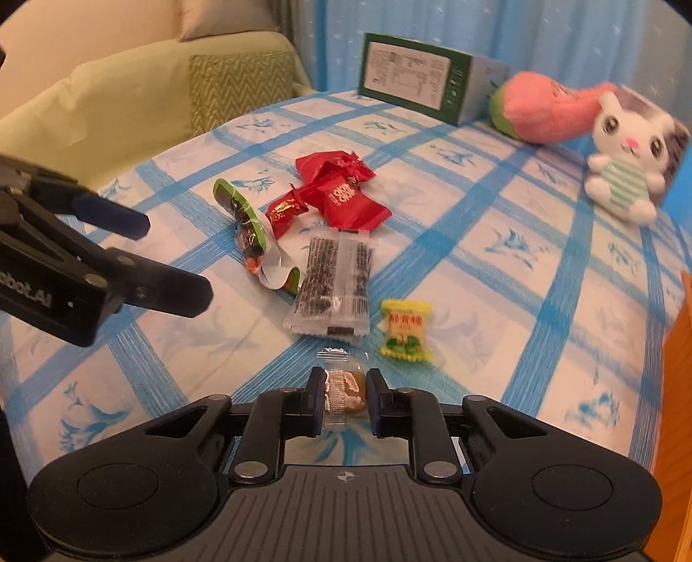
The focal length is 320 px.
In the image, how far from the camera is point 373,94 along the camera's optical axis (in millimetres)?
485

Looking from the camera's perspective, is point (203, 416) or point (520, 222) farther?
point (520, 222)

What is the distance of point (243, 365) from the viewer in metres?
0.169

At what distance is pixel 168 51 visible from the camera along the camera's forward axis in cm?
76.8

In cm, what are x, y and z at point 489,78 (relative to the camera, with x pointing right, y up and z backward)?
(25.1, 38.5, -42.5)

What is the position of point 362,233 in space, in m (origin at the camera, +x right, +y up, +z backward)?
(0.012, 0.046, -0.223)

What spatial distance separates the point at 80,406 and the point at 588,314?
36.6 centimetres

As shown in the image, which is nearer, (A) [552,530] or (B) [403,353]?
(A) [552,530]

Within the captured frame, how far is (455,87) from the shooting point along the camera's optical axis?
1.286 ft

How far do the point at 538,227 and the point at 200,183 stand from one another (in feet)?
1.110

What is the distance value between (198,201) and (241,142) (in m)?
0.131

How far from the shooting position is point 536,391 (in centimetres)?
16.7

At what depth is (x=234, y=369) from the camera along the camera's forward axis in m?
0.167

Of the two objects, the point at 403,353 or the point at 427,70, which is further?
the point at 427,70

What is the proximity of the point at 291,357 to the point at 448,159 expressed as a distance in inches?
11.84

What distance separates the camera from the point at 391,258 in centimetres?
23.1

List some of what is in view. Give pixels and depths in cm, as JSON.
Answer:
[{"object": "green-rimmed snack pouch", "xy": [246, 225], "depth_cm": 20.2}, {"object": "yellow-green candy pack", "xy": [406, 330], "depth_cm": 17.8}, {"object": "small red-gold candy", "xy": [283, 210], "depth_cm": 23.1}, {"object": "blue-check tablecloth", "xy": [497, 241], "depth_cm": 25.2}, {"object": "pale green sofa", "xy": [108, 108], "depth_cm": 73.1}]

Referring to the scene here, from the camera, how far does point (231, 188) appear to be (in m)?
0.212
